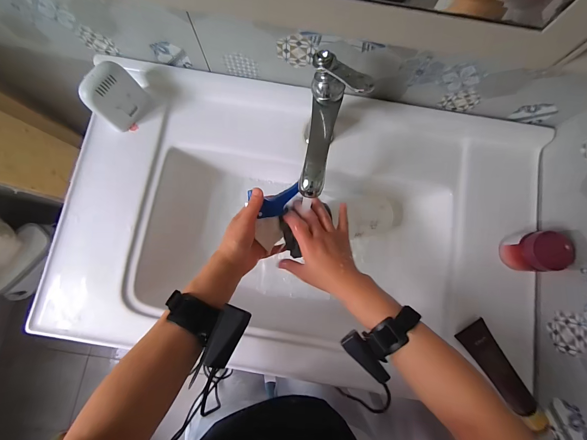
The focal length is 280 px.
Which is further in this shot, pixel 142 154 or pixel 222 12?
pixel 142 154

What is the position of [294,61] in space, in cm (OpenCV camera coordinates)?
(0.1, -24.2, 42.8)

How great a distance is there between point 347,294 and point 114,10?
20.47 inches

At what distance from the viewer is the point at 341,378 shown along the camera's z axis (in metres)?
0.436

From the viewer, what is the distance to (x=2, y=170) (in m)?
0.631

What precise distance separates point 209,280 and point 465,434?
32.3 centimetres

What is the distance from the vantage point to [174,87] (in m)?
0.498

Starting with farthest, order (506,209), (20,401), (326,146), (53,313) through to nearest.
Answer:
(20,401)
(506,209)
(53,313)
(326,146)

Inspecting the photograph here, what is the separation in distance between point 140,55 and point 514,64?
0.556m

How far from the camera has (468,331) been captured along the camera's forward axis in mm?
440

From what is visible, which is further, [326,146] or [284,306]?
[284,306]

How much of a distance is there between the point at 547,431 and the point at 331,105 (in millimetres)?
554

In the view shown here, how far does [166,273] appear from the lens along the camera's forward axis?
496mm

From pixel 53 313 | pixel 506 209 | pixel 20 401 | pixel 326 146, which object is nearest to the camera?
pixel 326 146

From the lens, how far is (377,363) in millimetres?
369

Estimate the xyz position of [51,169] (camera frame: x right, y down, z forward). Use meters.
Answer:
(-0.639, -0.134, 0.741)

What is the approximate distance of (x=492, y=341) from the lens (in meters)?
0.430

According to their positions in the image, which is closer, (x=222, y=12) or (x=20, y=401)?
(x=222, y=12)

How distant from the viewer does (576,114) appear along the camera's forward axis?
438mm

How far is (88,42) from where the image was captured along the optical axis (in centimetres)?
45.4

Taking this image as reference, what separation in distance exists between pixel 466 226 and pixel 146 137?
0.624 metres

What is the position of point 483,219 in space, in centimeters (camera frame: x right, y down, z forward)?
(36.2, -0.2, 53.5)

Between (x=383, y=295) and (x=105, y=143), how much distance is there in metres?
0.515
